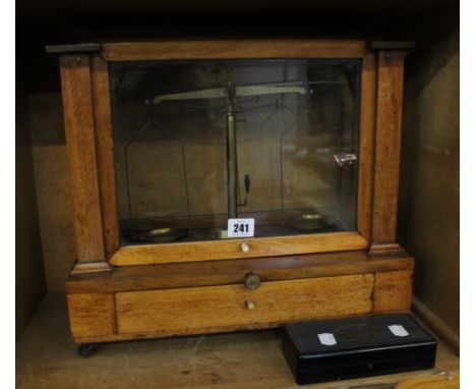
Q: How far is it from the scale pan at (160, 234) over to the box of brass weights at (356, 348), in centimeters? Round it. Spell it out.
A: twenty-nine centimetres
Q: Looking at the picture, what's the actual width of the wooden balance scale case, in centimeters? Round it. Spell it out.
A: forty centimetres
Q: Measure longest side of the scale pan at (160, 234). (Unit: centimeters) Round it. Spell it out.
A: seven centimetres
